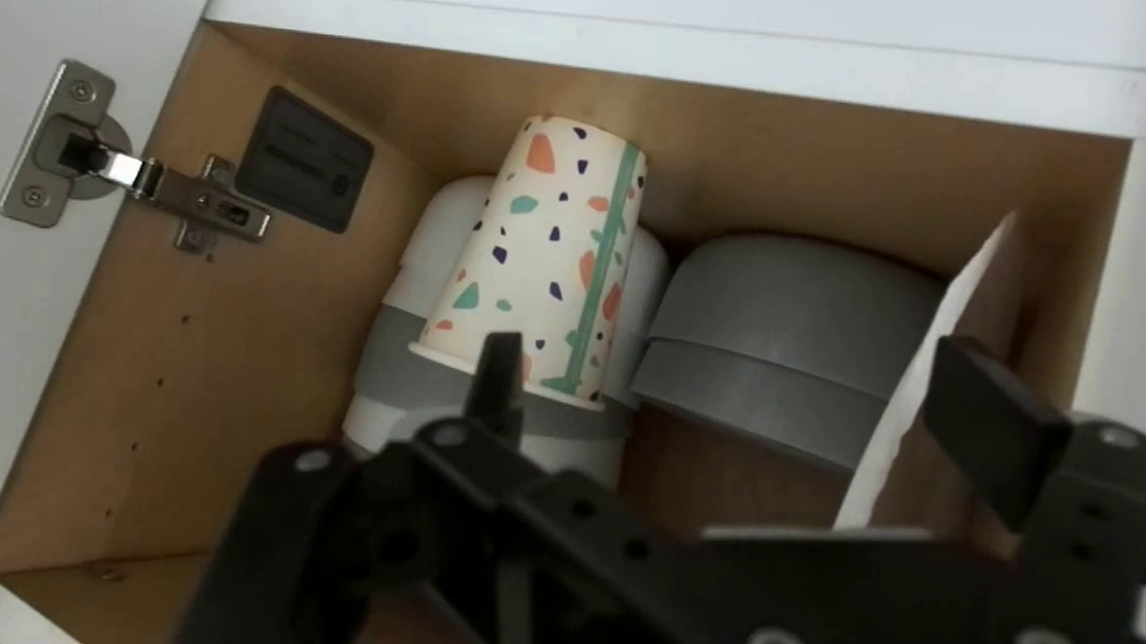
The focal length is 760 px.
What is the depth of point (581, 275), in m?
0.301
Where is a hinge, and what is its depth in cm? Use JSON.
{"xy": [74, 163], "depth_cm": 30.0}
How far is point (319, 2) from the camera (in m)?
0.314
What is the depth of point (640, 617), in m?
0.074
